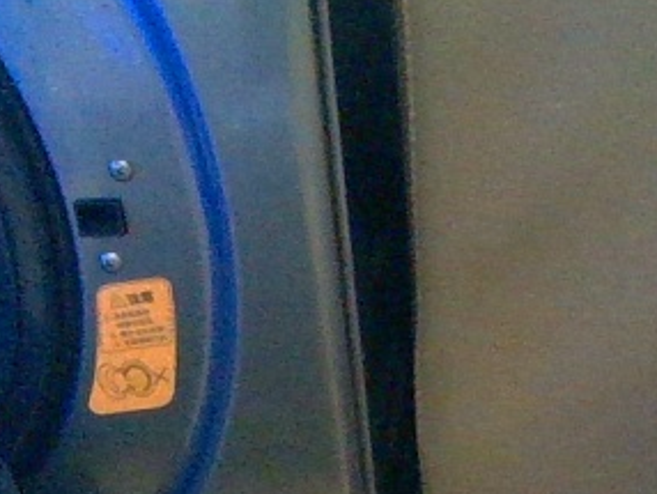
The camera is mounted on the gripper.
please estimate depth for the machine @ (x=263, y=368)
Around 371 millimeters.

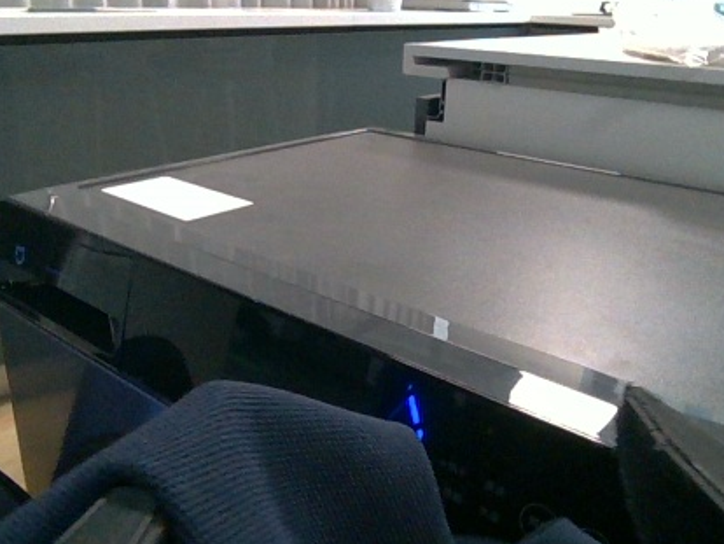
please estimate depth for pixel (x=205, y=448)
Around 85 millimeters.

